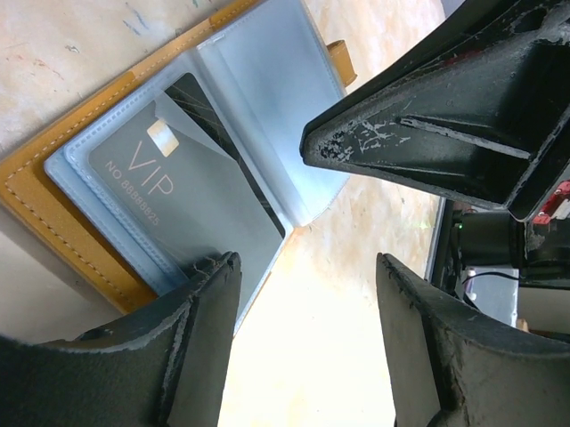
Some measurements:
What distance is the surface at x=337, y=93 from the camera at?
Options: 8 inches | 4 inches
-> 8 inches
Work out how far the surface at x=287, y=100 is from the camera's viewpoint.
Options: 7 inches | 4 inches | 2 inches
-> 7 inches
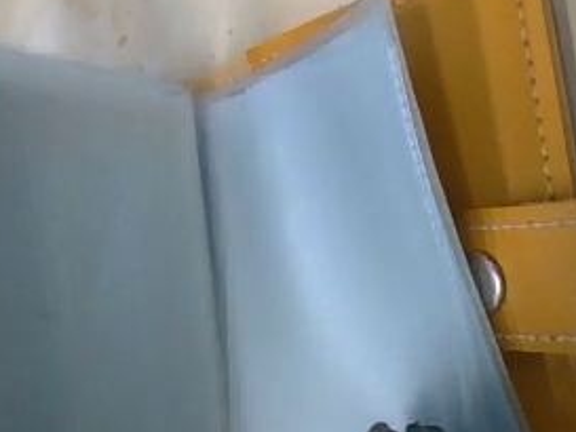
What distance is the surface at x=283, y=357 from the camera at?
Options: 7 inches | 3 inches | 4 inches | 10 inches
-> 7 inches
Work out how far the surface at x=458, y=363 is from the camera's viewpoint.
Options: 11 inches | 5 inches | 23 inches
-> 5 inches
